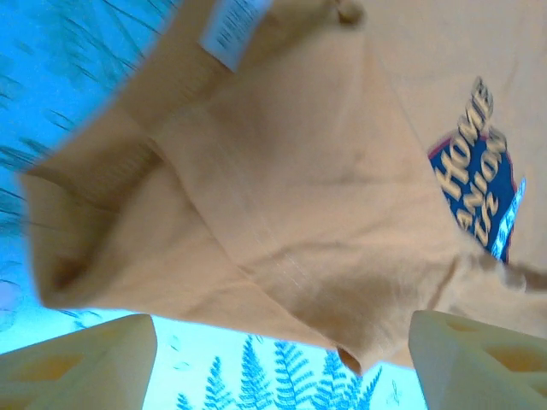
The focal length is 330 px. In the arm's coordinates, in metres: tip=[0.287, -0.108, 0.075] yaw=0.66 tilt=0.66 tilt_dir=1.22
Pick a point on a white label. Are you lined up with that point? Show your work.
White label: pixel (234, 20)
Where the gripper would land if it went straight down: (204, 271)
Error right in the picture ≈ 0.017 m
Error up in the picture ≈ 0.106 m
Picture right, in the arm's axes = (cos(yaw), sin(yaw)) = (cos(0.66), sin(0.66)) = (0.790, 0.613)
Picture up, in the arm's axes = (-sin(yaw), cos(yaw)) = (-0.613, 0.790)
Move = error right · picture right + error up · picture up = 0.017 · (0.790, 0.613) + 0.106 · (-0.613, 0.790) = (-0.052, 0.094) m
Target = tip + move = (0.287, -0.108) + (-0.052, 0.094) = (0.235, -0.014) m
Distance to move = √((-0.052)² + 0.094²) = 0.107 m
Lined up (within 0.02 m)? 0.107 ≥ 0.02, so no
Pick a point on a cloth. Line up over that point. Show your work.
Cloth: pixel (265, 198)
Where the gripper would land if it went straight down: (204, 271)
Error right in the picture ≈ 0.027 m
Error up in the picture ≈ 0.030 m
Picture right, in the arm's axes = (cos(yaw), sin(yaw)) = (cos(0.66), sin(0.66)) = (0.790, 0.613)
Picture up, in the arm's axes = (-sin(yaw), cos(yaw)) = (-0.613, 0.790)
Move = error right · picture right + error up · picture up = 0.027 · (0.790, 0.613) + 0.030 · (-0.613, 0.790) = (0.003, 0.040) m
Target = tip + move = (0.287, -0.108) + (0.003, 0.040) = (0.290, -0.068) m
Distance to move = √(0.003² + 0.040²) = 0.040 m
Lined up already (within 0.02 m)? 0.040 ≥ 0.02, so no
